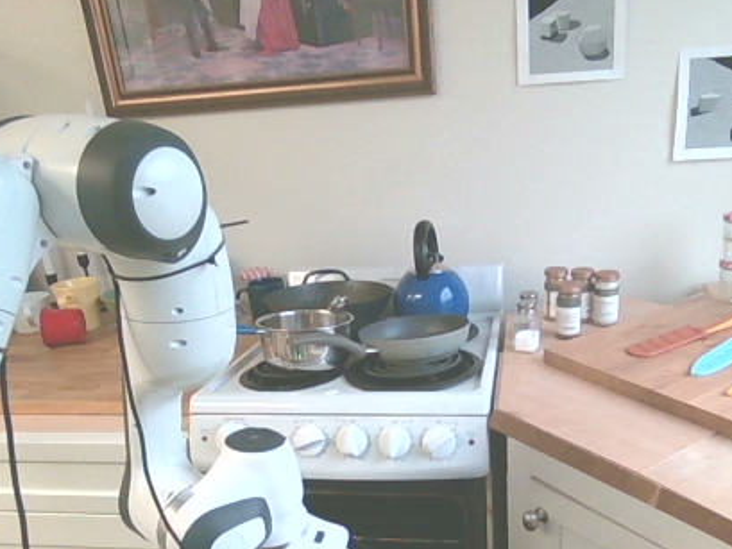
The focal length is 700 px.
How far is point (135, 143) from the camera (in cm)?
49.7
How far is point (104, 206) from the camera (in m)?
0.494
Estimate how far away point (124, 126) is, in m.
0.502
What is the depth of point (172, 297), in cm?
62.6
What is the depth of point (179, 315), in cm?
63.3
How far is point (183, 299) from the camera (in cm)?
63.0
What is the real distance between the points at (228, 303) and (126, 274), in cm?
9.2
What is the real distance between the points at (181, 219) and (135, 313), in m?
0.141
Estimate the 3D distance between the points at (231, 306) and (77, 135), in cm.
20.7
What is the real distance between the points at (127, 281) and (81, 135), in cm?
15.1
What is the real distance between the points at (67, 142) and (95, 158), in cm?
3.7
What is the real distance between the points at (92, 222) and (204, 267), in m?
0.137
